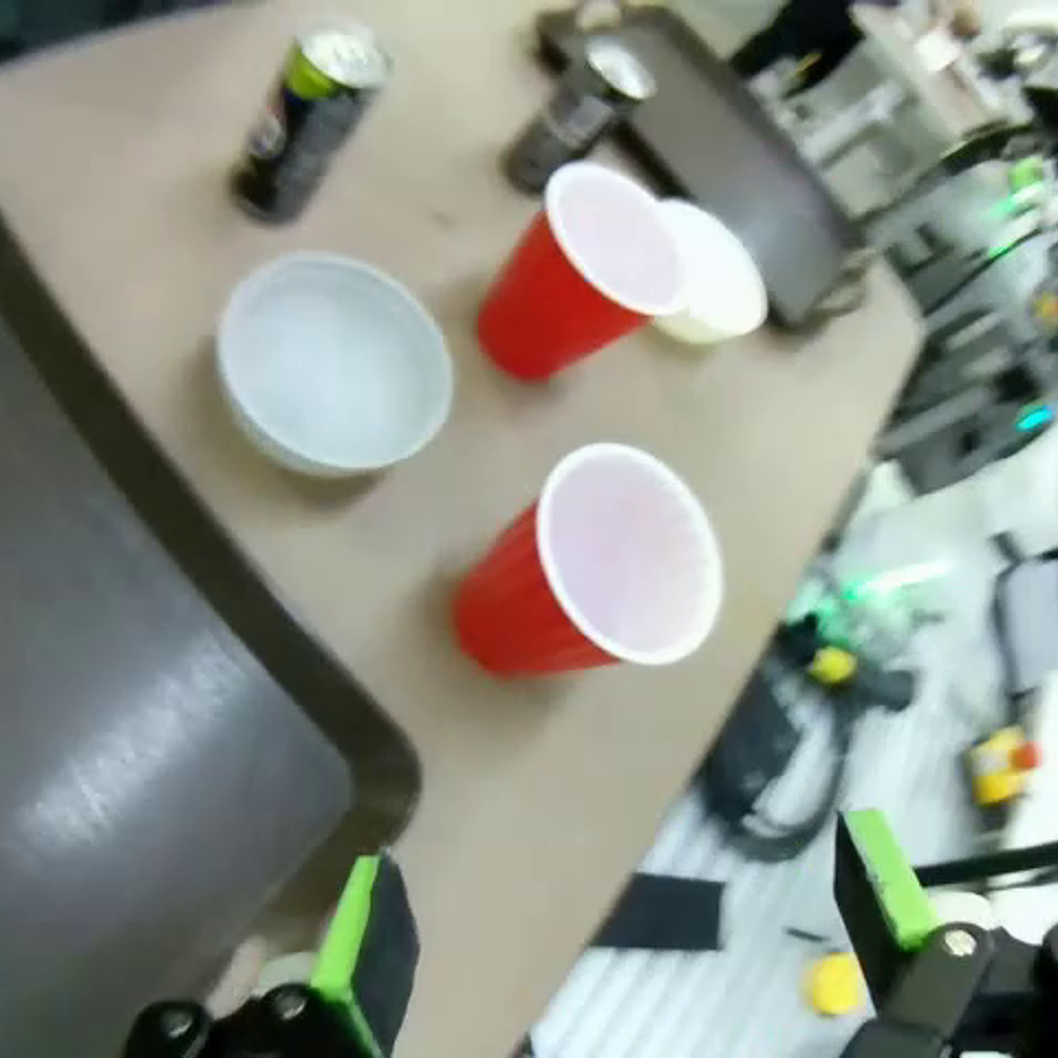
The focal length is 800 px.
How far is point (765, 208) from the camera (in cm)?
75.8
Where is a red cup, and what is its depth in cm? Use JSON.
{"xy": [591, 270], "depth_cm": 39.4}
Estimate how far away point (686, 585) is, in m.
0.363
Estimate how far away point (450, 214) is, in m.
0.487
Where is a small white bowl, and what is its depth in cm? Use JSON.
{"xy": [331, 358], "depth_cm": 38.1}
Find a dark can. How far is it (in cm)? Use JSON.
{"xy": [336, 67], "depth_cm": 31.3}
